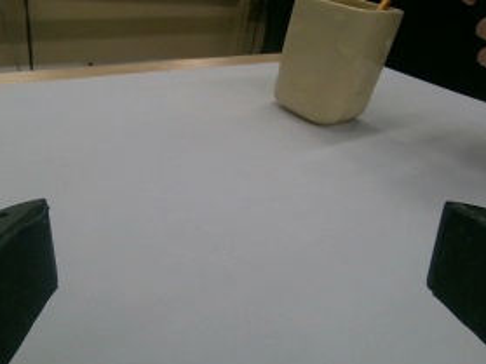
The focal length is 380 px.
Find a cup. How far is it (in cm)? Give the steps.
Position in the image: (335, 56)
Endpoints: (284, 43), (380, 70)
Apparent size = √((380 − 284)² + (70 − 43)²) = 100 px
Physical size ≈ 9.8 cm
Distance = focal length × physical size ÷ apparent size = 380 × 9.8 ÷ 100 = 37.2 cm
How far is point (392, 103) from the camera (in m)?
0.473
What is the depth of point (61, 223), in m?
0.220
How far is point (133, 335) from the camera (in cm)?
16.7
